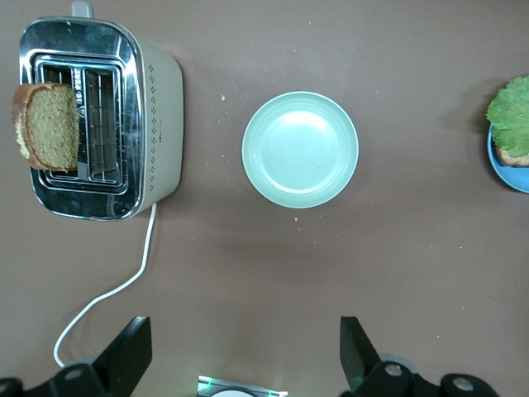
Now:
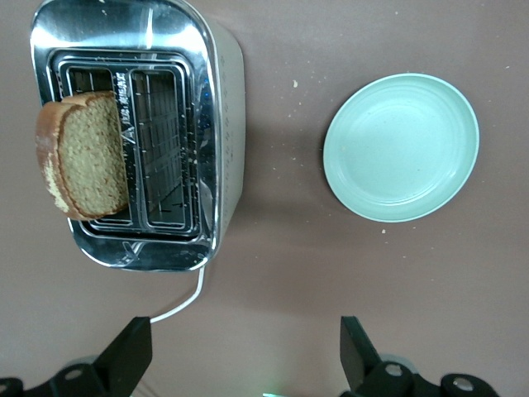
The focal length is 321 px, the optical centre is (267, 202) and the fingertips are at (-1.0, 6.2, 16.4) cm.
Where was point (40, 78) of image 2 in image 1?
[22, 70]
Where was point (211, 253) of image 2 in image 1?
[135, 204]
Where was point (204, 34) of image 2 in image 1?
[134, 48]
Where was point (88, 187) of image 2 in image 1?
[46, 144]
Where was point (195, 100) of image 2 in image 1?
[126, 90]
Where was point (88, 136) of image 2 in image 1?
[51, 110]
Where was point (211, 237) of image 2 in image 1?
[135, 191]
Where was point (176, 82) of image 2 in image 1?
[114, 77]
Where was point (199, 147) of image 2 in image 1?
[129, 123]
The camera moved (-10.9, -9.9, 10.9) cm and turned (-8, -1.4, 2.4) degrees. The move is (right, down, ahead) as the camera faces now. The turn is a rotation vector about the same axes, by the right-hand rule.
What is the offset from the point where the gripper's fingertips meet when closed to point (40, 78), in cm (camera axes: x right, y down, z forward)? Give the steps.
Match in image 1: (22, 70)
Lens distortion: small
Corrected for the turn = (22, 70) rotated by (8, 1.4, -2.4) degrees = (12, 28)
Shift in y = 28 - 78 = -50 px
Pixels from centre = 28 - 202 = -174 px
Depth = (focal length × move down - pixels from centre × move ahead) / shift = (321 × (-9.9) - (-174) × 10.9) / (-50) = (-3177.9 - (-1896.6)) / (-50) = -1281.3 / (-50) = 25.6 cm
Right of the camera ≈ -18.3 cm
Down from the camera ≈ -10.0 cm
Offset = (right, down, depth) - fingertips = (-18.3, -10.0, 25.6) - (-1.0, 6.2, 16.4) = (-17.3, -16.2, 9.2) cm
Between the fingers? no
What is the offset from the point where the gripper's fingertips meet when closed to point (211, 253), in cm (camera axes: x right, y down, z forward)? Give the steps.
Match in image 1: (135, 204)
Lens distortion: small
Corrected for the turn = (135, 204) rotated by (8, 1.4, -2.4) degrees = (142, 165)
Shift in y = 165 - 253 = -88 px
Pixels from centre = 165 - 202 = -37 px
Depth = (focal length × move down - pixels from centre × move ahead) / shift = (321 × (-9.9) - (-37) × 10.9) / (-88) = (-3177.9 - (-403.3)) / (-88) = -2774.6 / (-88) = 31.5 cm
Right of the camera = (x - centre x) × depth / focal length = (211 - 267) × 31.5 / 321 = -5.5 cm
Down from the camera = (y - centre y) × depth / focal length = (253 - 202) × 31.5 / 321 = 5.0 cm
Offset = (right, down, depth) - fingertips = (-5.5, 5.0, 31.5) - (-1.0, 6.2, 16.4) = (-4.5, -1.2, 15.1) cm
Between the fingers? no
